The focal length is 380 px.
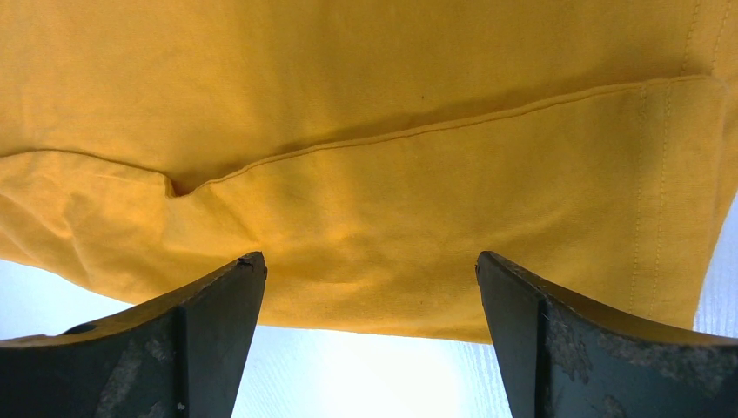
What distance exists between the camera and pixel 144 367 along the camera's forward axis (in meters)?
0.072

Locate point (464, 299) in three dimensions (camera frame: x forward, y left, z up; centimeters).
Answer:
(18.1, -4.4, -4.1)

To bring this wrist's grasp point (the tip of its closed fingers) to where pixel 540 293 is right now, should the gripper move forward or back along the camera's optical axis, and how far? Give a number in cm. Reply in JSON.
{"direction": "back", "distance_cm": 5.4}

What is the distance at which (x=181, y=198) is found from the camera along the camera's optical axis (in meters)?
0.207

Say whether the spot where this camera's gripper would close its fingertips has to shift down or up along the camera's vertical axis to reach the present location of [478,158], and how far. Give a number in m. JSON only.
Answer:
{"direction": "up", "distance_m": 0.040}

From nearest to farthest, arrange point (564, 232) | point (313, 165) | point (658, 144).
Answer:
1. point (658, 144)
2. point (564, 232)
3. point (313, 165)

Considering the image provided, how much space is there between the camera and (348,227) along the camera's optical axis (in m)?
0.183

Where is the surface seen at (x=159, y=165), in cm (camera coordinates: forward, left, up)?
(20.2, 11.5, 2.6)

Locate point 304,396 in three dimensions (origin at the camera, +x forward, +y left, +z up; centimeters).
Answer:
(25.7, 4.7, -12.6)

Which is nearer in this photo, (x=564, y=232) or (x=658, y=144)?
(x=658, y=144)

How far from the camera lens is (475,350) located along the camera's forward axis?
19.4 cm

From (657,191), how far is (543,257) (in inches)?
1.87

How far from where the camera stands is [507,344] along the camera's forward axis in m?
0.116

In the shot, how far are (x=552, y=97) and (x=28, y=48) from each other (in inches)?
9.99

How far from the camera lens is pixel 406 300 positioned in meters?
0.192

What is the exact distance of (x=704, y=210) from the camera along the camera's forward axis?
133 mm

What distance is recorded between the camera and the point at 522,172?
0.482ft

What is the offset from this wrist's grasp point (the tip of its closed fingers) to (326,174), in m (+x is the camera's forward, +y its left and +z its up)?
(0.024, 0.020, 0.036)

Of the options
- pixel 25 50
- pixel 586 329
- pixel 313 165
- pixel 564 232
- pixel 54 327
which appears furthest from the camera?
pixel 54 327

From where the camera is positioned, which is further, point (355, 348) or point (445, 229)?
point (355, 348)

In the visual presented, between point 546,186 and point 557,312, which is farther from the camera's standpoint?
point 546,186

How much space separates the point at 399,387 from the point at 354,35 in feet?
0.625

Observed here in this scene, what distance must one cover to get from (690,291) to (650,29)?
0.333 ft

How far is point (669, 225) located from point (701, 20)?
2.72 inches

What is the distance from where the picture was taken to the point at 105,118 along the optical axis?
0.199 metres

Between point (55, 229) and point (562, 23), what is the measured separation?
0.319 metres

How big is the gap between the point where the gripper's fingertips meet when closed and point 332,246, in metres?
0.046
